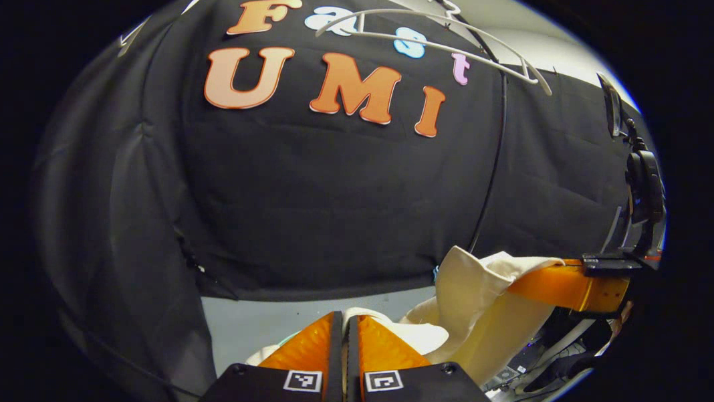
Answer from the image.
- I'm checking: point (390, 92) further than 330 millimetres from the camera? Reply YES or NO.
- YES
- Tell me: point (220, 328) or point (174, 279), which is nearer the camera?
- point (174, 279)
- Measured from the camera, is point (347, 269) farther than point (225, 129)? Reply YES or NO.
- YES
- Looking at this photo, what's the depth of point (245, 257)?
- 834 millimetres
- Need depth of point (223, 227) from the camera.
- 739 millimetres
- how far point (347, 269) from point (174, 279)
- 816 millimetres
- Measure how far point (225, 129) and point (223, 227) are from each other.
- 437 millimetres
